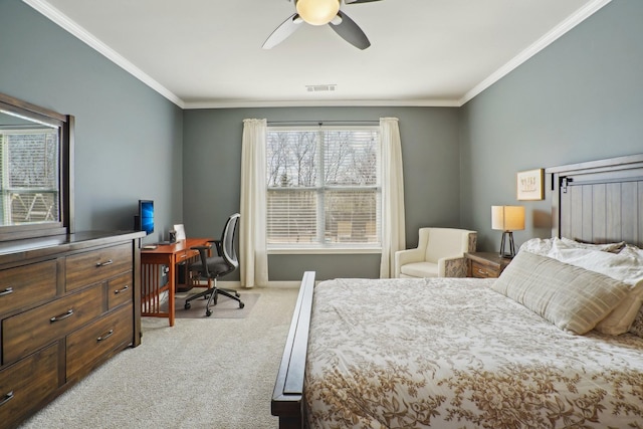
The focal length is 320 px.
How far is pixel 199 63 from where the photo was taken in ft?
11.2

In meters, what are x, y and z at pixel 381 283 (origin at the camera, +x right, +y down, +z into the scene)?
(0.47, 0.54, 2.50)

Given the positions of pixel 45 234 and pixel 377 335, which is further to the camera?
pixel 45 234

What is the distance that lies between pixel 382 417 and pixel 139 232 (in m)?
2.49

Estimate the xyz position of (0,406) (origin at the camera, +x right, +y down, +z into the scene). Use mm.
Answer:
(-1607, 961, 1600)

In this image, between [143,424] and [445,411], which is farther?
[143,424]

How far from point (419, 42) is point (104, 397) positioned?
148 inches

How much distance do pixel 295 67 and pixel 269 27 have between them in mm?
796

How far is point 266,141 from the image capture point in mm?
4746

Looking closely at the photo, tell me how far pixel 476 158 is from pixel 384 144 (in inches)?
49.6

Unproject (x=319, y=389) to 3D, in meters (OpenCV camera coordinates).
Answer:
(-0.01, 0.64, 1.17)

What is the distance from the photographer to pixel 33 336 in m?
1.79

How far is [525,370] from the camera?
120cm

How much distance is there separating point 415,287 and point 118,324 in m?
2.36

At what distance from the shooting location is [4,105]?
2.09 m

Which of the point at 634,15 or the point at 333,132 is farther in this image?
the point at 333,132

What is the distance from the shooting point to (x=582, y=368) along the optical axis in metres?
1.21

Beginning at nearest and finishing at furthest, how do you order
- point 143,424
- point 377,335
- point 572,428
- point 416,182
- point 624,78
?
point 572,428, point 377,335, point 143,424, point 624,78, point 416,182

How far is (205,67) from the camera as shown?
3520 mm

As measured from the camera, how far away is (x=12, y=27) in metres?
2.19

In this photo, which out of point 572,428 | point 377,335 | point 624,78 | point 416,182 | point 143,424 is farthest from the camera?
point 416,182

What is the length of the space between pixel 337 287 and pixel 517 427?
143 centimetres

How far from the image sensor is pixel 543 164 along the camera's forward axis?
3049 mm
